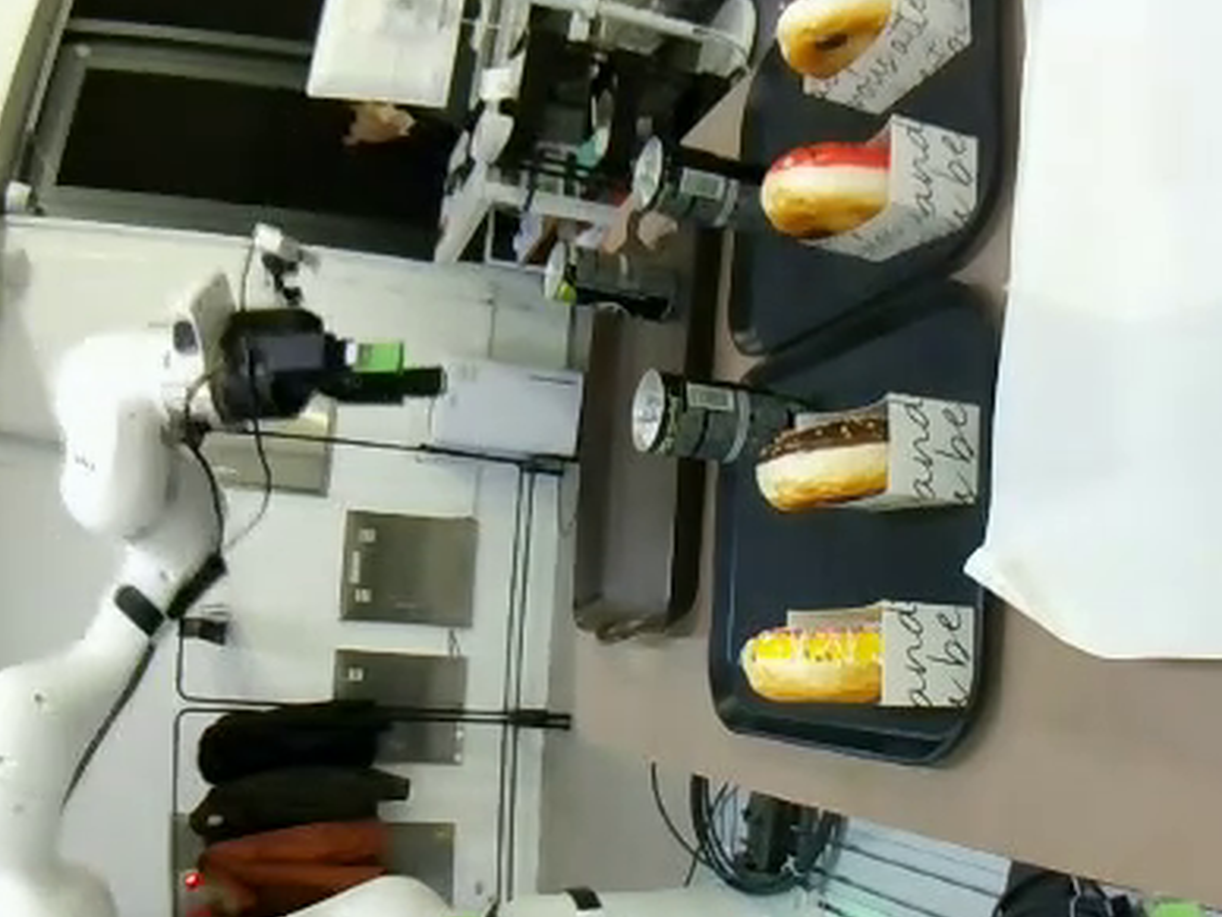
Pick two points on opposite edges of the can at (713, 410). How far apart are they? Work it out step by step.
Actual size ≈ 4.7 cm
Edge pixels: (705, 459), (719, 381)
Size in the image = √((719 - 705)² + (459 - 381)²) = 79 px
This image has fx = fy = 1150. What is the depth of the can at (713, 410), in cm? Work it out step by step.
Depth = focal length · actual size / size in the image = 1150 · 4.7 / 79 = 68.4 cm
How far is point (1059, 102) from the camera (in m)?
0.463
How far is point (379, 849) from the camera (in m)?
3.575
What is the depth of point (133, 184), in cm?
340.9
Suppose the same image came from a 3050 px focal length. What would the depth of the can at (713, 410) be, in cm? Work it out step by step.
Depth = focal length · actual size / size in the image = 3050 · 4.7 / 79 = 181.5 cm
